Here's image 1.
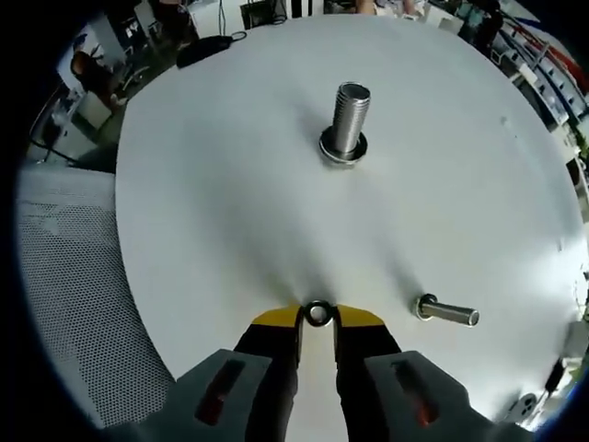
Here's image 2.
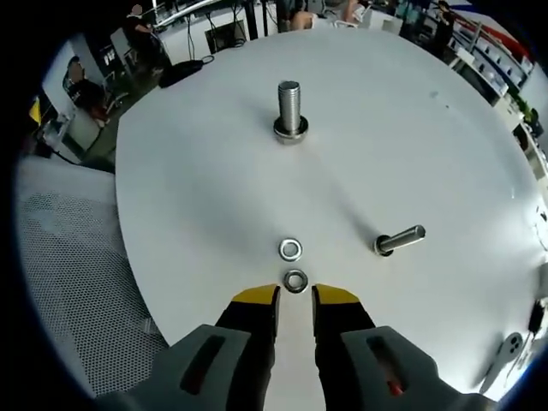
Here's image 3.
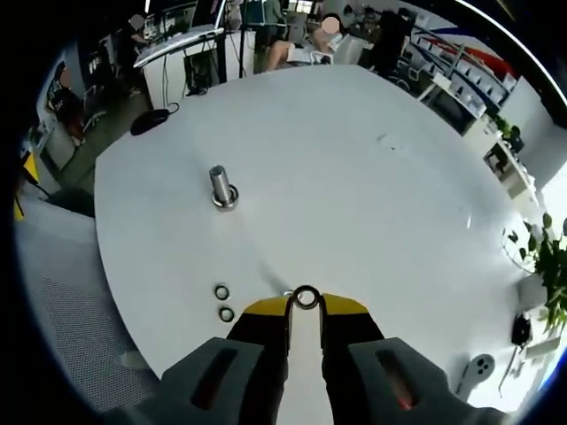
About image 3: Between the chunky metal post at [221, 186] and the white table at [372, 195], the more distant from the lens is the white table.
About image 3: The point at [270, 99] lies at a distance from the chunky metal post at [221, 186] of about 12.4 in.
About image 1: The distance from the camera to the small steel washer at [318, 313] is 4.7 in.
